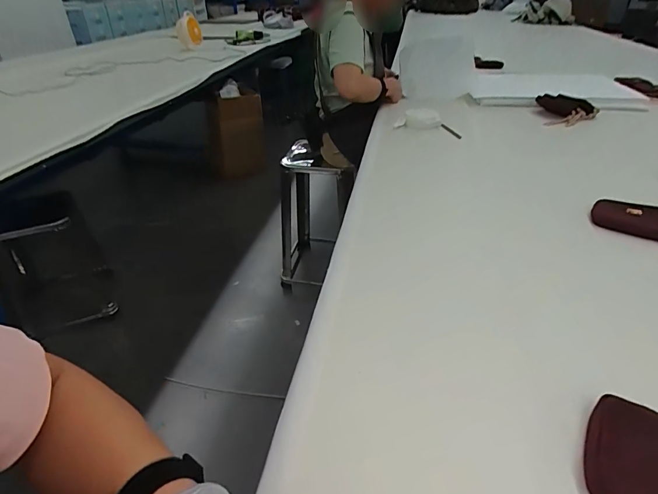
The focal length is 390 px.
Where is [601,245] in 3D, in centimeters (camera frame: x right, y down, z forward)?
(44.2, -0.2, 63.4)

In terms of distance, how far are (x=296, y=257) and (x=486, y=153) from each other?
1.13m

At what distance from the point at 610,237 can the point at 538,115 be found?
0.64 m

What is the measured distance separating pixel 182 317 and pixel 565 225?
155.8cm

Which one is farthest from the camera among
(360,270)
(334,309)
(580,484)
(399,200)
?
(399,200)

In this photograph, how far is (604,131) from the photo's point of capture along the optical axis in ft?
3.53

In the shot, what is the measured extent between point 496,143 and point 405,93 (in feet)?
1.15

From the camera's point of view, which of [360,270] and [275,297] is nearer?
[360,270]

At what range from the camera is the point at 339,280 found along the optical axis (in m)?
0.55

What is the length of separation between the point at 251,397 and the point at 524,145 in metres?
1.16

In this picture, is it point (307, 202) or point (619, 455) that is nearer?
point (619, 455)

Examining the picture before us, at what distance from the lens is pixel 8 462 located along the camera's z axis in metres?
0.23

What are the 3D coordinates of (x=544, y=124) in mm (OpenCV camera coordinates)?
(603, -342, 1093)

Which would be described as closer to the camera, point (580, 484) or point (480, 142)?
point (580, 484)

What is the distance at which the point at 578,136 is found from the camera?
1.07 metres

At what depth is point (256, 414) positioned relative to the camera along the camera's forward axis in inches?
51.58

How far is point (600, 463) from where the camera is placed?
328mm

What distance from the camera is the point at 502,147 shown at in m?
1.09

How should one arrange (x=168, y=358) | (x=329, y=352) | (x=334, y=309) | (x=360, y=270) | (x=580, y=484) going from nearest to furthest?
(x=580, y=484) → (x=329, y=352) → (x=334, y=309) → (x=360, y=270) → (x=168, y=358)

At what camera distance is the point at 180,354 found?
168.5 centimetres

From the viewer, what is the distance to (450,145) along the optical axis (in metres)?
1.09

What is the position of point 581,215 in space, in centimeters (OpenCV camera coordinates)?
(44.1, -5.4, 68.1)

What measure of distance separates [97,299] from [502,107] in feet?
5.79
